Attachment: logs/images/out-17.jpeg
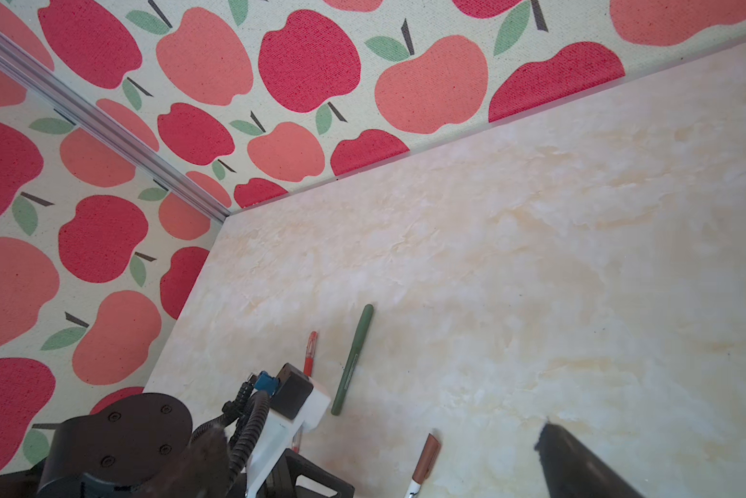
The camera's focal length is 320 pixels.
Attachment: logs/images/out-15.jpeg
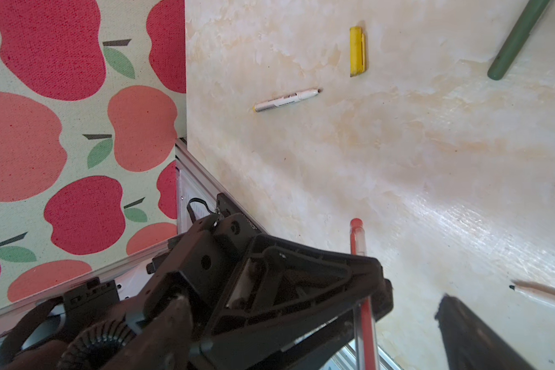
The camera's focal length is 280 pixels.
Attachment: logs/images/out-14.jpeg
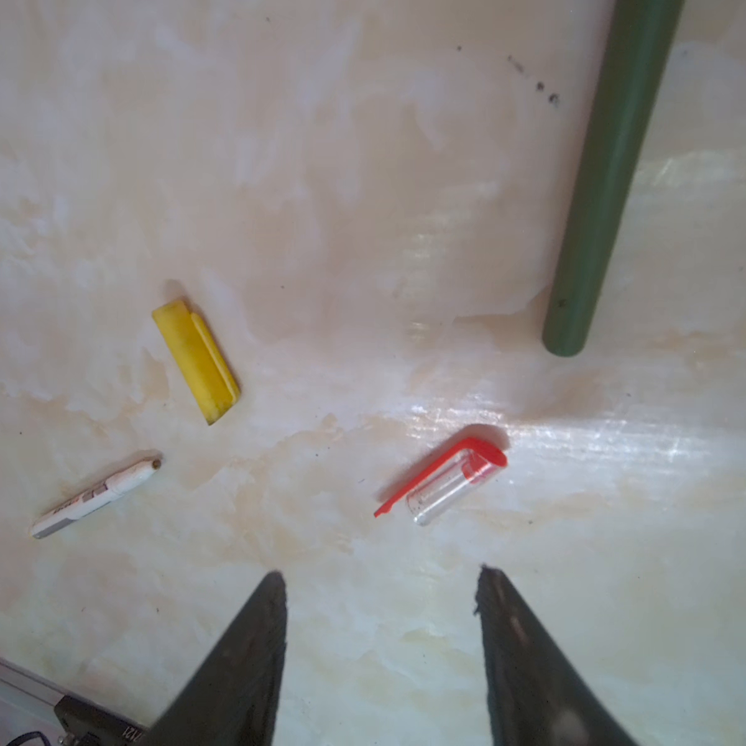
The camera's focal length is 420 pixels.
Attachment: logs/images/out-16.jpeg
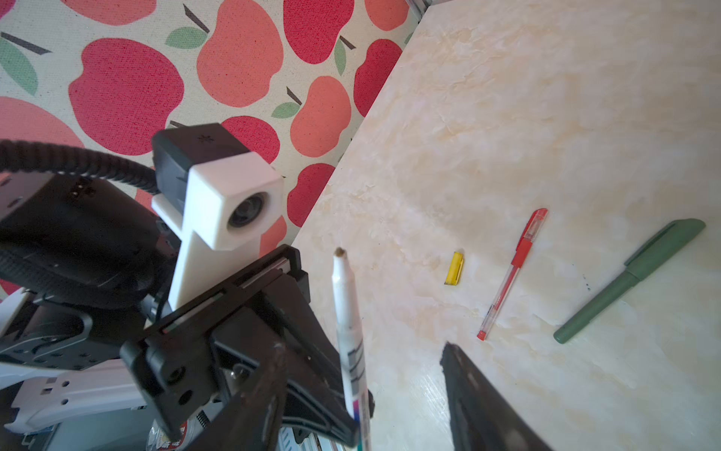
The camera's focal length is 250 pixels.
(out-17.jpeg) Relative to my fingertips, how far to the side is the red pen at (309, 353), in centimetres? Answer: left 10.8
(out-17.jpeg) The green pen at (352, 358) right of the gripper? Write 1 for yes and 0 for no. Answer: 0
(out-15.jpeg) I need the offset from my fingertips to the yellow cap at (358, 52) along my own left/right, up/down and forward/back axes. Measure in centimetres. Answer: right 4.1, up 5.2 and forward 21.6
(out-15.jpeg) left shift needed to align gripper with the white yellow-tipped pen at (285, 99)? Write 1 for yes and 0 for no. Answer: 1
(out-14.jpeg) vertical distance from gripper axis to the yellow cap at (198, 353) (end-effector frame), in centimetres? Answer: up 2.5
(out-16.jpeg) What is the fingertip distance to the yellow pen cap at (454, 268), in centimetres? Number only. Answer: 25.8
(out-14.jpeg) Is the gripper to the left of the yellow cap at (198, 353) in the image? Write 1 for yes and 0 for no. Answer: 0
